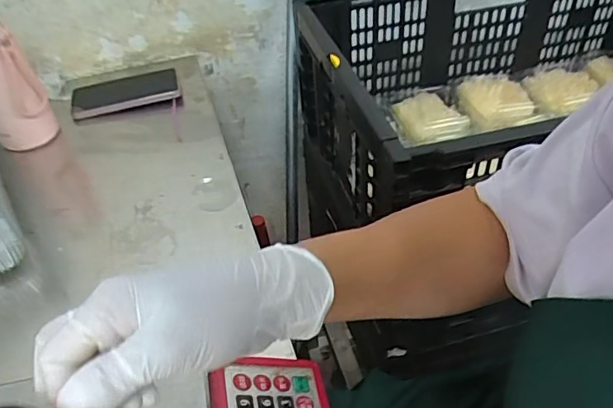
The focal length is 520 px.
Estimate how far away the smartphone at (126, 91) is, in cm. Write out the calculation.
Opposite edges: (71, 106), (178, 83)
Real size across the line of sight ≈ 16.8 cm
Size in the image = √((178 - 71)² + (106 - 83)²) = 109 px
Distance = focal length × real size / size in the image = 520 × 16.8 / 109 = 80.1 cm
